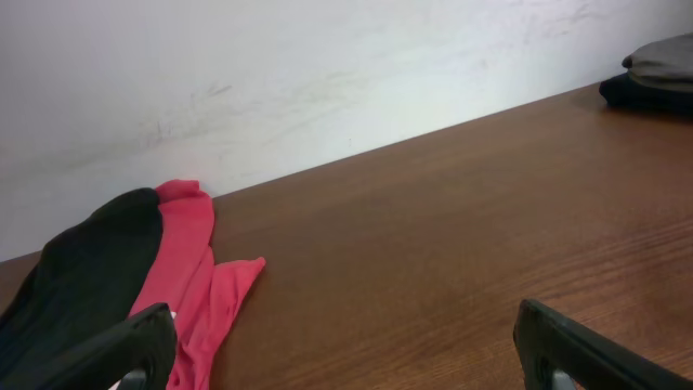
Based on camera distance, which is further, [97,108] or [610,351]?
[97,108]

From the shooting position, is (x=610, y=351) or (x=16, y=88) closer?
(x=610, y=351)

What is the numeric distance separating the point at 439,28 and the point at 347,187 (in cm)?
30.8

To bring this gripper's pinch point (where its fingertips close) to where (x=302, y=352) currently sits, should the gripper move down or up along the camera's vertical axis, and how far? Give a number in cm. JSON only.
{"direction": "down", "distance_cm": 9.9}

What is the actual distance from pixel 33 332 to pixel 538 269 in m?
0.52

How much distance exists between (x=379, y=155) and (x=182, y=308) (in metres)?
0.39

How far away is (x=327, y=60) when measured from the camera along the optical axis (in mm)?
558

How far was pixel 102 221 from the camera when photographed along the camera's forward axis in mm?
515

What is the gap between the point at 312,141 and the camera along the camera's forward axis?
61.3cm

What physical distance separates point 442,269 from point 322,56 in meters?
0.38

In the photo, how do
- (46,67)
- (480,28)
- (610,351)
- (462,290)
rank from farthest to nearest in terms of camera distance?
(480,28) → (46,67) → (462,290) → (610,351)

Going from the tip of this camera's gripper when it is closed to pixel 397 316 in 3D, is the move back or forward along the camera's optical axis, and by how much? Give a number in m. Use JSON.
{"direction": "forward", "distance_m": 0.212}

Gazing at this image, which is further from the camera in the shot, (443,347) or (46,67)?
(46,67)

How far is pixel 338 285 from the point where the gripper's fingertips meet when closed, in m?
0.27

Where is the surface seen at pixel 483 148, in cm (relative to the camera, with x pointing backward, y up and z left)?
(-55.3, 7.4, -21.4)

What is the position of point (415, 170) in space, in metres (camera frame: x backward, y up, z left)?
(-0.540, 0.039, -0.103)

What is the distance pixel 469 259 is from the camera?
35.0cm

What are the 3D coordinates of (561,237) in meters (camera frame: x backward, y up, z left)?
(-0.348, -0.042, -0.213)

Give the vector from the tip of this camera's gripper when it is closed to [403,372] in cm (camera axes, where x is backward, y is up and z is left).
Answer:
(-16.6, -9.8, -4.3)

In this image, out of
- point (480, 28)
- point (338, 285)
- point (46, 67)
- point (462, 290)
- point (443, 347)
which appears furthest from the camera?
point (480, 28)

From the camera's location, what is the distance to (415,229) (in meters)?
0.41

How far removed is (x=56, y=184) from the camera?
0.55 m

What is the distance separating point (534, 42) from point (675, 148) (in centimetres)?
29.8

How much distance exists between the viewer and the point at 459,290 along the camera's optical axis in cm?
31.8

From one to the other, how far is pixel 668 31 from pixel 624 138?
392 mm

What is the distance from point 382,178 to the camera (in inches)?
21.19

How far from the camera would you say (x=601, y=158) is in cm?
45.5
